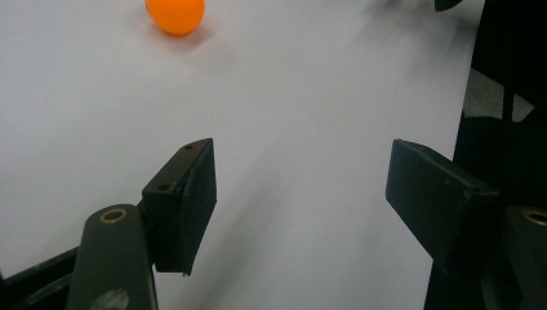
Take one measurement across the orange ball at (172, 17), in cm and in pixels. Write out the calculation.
True size ≈ 3.4 cm
Opposite edges: (151, 17), (201, 17)
Apparent size = 201 - 151 = 50 px
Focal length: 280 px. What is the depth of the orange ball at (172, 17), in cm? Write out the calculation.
Distance from the camera = focal length · true size / apparent size = 280 · 3.4 / 50 = 19.0 cm
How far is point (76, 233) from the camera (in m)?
0.130
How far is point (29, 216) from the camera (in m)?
0.130
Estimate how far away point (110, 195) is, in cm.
14.2
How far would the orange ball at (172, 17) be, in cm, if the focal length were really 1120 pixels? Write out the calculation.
Distance from the camera = focal length · true size / apparent size = 1120 · 3.4 / 50 = 76.2 cm
